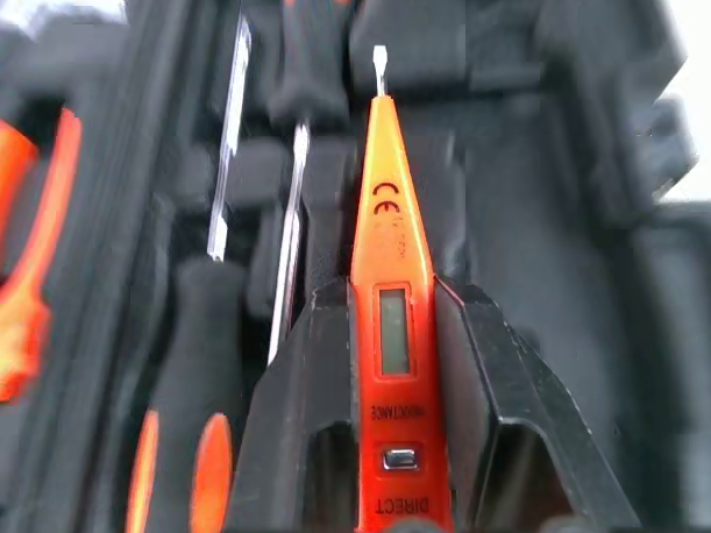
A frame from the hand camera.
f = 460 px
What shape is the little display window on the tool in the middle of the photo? The display window is a narrow rectangle.
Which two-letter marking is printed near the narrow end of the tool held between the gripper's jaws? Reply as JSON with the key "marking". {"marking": "CE"}
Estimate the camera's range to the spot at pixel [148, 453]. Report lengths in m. About 0.103 m
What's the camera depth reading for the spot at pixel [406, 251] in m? About 0.093 m
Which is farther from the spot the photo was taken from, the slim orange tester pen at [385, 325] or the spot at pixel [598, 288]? The spot at pixel [598, 288]
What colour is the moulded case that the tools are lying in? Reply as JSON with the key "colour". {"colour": "black"}
